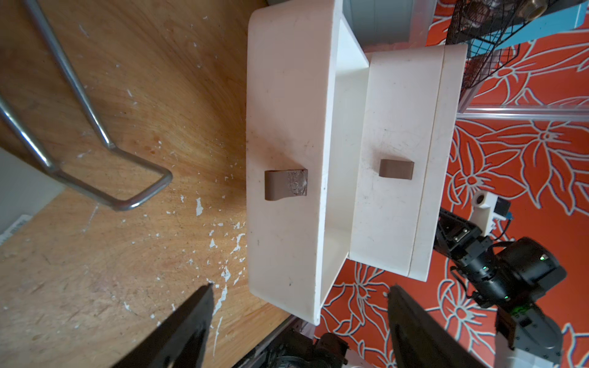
For the fingers to line up with the pulled-out white drawer at (340, 114), the hand should shift 6 centimetres right.
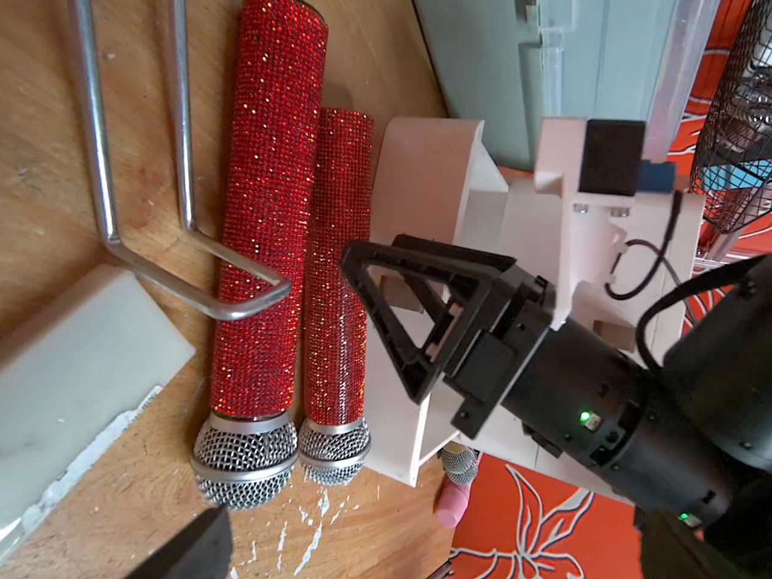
For the fingers to line up with the microphone at (244, 457), the hand should shift 9 centimetres left.
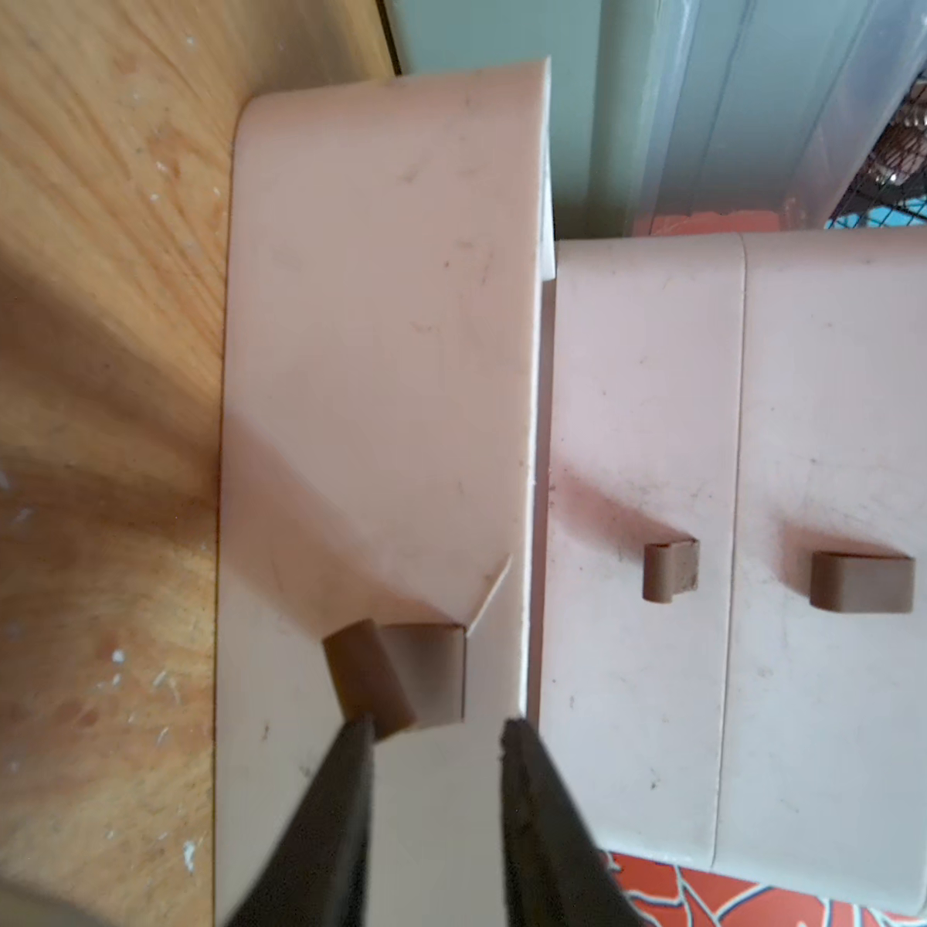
For the fingers to line up with the drawer at (646, 388), the hand should shift 9 centimetres right.
